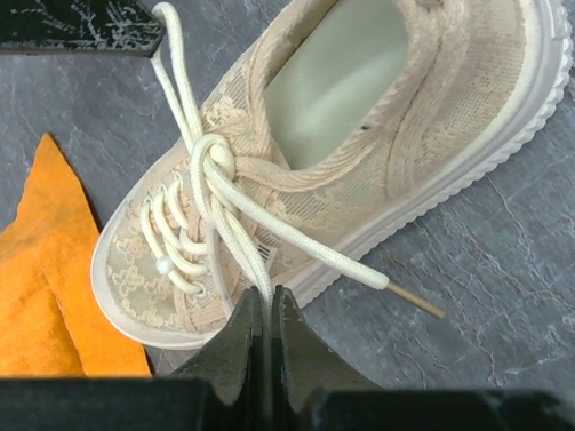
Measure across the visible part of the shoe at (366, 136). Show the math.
True size ~ 17.4 cm
Opposite edges: (138, 182), (560, 98)
Apparent size = sqrt((560 - 138)**2 + (182 - 98)**2) = 430 px
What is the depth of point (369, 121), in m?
0.109
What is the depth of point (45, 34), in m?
0.138
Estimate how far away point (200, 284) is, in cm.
20.1
